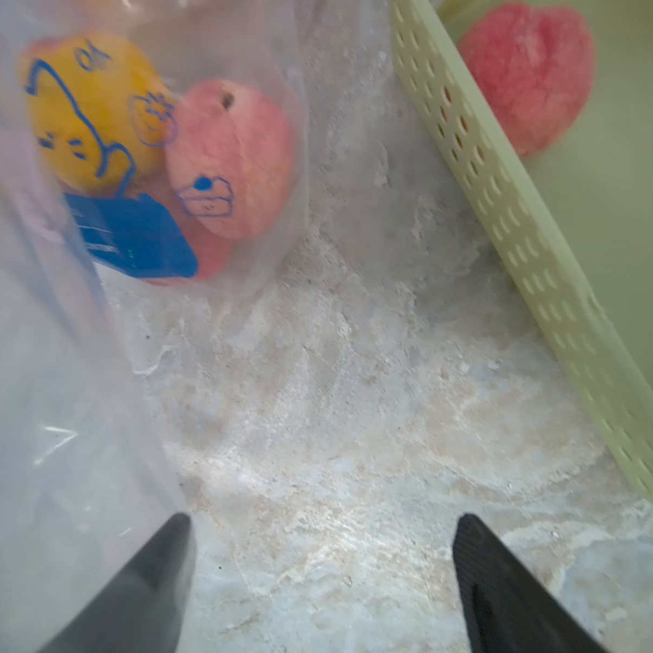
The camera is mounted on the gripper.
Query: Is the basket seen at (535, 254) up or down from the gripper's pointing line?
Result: up
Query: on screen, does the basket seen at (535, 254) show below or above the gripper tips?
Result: above
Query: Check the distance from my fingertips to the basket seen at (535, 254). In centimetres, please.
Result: approximately 13.6 centimetres
